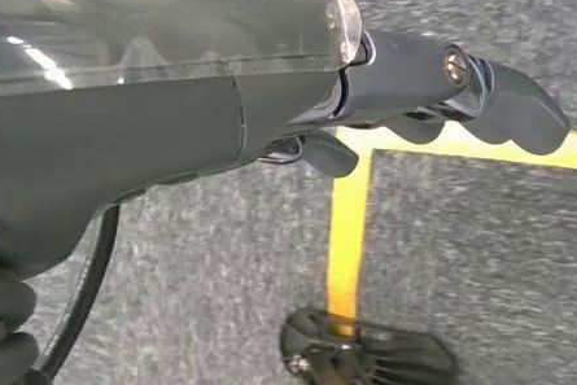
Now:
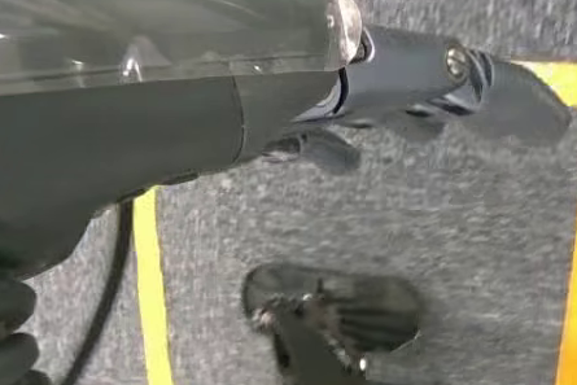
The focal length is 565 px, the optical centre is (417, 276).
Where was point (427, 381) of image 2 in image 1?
out of view
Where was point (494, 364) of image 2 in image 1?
out of view
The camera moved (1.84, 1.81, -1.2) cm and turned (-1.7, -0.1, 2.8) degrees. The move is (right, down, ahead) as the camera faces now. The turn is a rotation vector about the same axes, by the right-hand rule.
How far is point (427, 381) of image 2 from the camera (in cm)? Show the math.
Match in image 1: out of view, so can't triangulate
Depth by eye ≈ 27.8 cm
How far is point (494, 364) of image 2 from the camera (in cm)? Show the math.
Match in image 1: out of view, so can't triangulate
Depth by eye ≈ 26.8 cm
